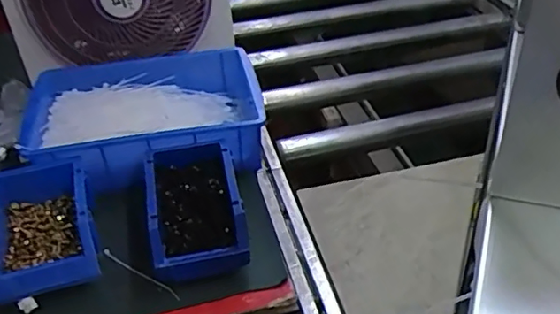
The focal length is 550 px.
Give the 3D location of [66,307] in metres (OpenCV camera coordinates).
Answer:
(-0.225, 0.159, 0.589)

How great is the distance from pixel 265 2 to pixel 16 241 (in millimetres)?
845

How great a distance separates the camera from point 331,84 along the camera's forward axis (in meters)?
0.996

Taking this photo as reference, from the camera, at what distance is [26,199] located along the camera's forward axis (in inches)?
26.18

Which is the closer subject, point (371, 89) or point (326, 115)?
point (371, 89)

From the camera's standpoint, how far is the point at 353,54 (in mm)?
1125

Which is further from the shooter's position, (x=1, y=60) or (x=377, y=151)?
(x=1, y=60)

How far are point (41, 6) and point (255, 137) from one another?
0.405 m

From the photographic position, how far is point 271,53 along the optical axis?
109.6 cm

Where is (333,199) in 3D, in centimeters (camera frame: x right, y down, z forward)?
(7.0, 5.6, 72.7)

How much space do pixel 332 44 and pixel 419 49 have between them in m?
0.191

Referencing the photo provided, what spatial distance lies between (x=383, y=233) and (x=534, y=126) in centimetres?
47.7

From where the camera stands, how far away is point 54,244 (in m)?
0.615

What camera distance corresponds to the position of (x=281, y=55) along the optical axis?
1097 millimetres

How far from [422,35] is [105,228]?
761 millimetres

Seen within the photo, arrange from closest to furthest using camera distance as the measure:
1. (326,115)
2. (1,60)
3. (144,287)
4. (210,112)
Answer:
(144,287), (210,112), (1,60), (326,115)

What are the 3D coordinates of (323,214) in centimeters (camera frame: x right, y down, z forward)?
(5.5, 7.3, 70.3)

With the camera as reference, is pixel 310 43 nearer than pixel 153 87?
No

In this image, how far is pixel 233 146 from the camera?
2.307 ft

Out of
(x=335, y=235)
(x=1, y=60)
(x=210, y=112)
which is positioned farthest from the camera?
(x=1, y=60)

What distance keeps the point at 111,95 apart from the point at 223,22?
39.0 centimetres

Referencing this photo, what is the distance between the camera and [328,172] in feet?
2.956

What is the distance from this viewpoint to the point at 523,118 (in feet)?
0.722
